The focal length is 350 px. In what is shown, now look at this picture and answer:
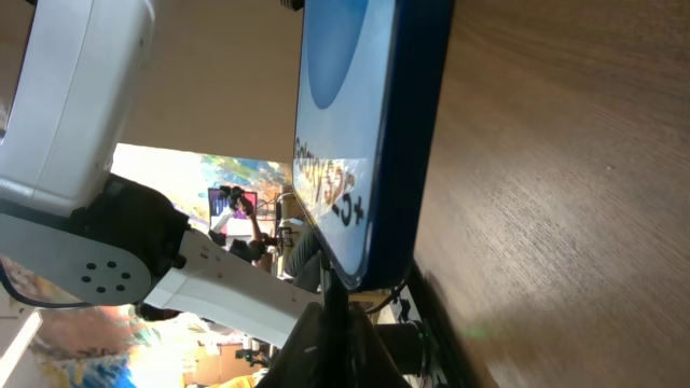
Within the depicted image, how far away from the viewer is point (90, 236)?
25.0cm

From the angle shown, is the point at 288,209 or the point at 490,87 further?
the point at 288,209

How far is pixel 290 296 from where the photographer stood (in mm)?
363

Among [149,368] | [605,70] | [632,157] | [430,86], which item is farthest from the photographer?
[149,368]

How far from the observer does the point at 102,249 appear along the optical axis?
0.254 meters

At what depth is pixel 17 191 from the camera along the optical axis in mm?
232

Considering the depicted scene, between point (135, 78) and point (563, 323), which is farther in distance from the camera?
point (563, 323)

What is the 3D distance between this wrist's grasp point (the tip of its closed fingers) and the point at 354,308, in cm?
1.1

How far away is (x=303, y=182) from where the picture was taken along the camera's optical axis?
99 mm

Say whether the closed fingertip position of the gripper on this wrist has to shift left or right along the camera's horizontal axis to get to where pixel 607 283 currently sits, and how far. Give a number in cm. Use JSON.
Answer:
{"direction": "right", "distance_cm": 19.4}

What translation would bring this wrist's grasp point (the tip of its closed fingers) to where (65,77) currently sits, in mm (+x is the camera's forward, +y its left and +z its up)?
(114, 167, 105)

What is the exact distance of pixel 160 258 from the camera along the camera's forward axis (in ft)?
0.922

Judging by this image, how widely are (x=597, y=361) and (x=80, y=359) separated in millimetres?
4604

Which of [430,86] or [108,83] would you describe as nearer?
[430,86]

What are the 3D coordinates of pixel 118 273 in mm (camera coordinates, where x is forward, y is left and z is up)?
(266, 171, -61)

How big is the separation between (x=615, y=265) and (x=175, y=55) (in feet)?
2.566

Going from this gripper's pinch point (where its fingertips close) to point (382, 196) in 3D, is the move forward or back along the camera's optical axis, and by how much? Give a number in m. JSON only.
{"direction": "back", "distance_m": 0.047}

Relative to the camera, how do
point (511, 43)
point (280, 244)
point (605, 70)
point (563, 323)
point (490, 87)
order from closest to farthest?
1. point (605, 70)
2. point (563, 323)
3. point (511, 43)
4. point (490, 87)
5. point (280, 244)

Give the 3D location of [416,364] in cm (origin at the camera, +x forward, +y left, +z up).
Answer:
(43.9, -9.4, -21.6)

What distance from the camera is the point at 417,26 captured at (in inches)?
1.65

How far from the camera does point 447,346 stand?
0.436 meters

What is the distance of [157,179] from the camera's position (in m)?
2.753

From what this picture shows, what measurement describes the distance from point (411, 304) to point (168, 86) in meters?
0.645

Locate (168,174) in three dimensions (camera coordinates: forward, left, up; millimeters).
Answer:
(2755, 1368, 152)

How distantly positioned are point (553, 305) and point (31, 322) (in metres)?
4.134

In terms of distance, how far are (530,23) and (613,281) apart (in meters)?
0.248
